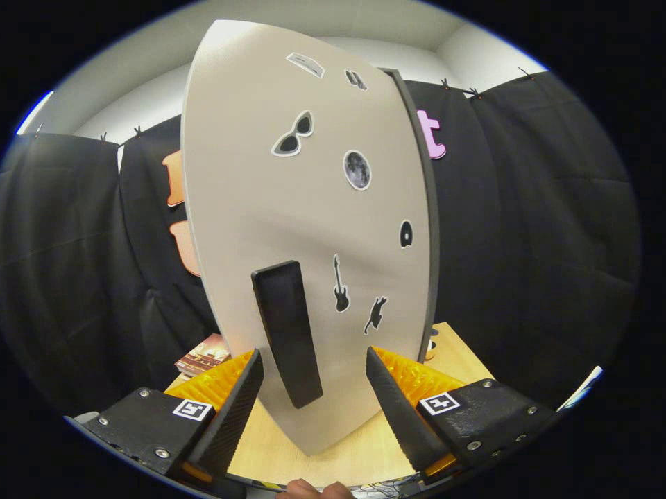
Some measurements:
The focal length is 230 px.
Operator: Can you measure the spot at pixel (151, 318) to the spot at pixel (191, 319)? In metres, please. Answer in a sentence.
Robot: The distance of the spot at pixel (151, 318) from the spot at pixel (191, 319) is about 0.210 m.
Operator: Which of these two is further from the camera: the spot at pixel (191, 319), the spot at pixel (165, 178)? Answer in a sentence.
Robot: In this photo, of the spot at pixel (191, 319) and the spot at pixel (165, 178), the more distant one is the spot at pixel (191, 319).
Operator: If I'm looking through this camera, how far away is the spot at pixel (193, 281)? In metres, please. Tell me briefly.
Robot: The spot at pixel (193, 281) sits 0.836 m from the camera.
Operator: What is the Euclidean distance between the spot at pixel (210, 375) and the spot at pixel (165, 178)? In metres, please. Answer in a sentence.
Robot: The actual distance between the spot at pixel (210, 375) and the spot at pixel (165, 178) is close to 1.039 m.
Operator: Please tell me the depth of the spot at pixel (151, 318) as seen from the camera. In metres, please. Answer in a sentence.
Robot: The distance from the camera to the spot at pixel (151, 318) is 0.756 m.
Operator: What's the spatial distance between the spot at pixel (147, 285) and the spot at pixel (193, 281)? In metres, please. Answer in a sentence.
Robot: The segment joining the spot at pixel (147, 285) and the spot at pixel (193, 281) has a length of 0.273 m.
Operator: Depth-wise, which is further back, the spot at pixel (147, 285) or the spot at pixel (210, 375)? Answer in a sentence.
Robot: Between the spot at pixel (147, 285) and the spot at pixel (210, 375), the object deeper in the scene is the spot at pixel (147, 285).
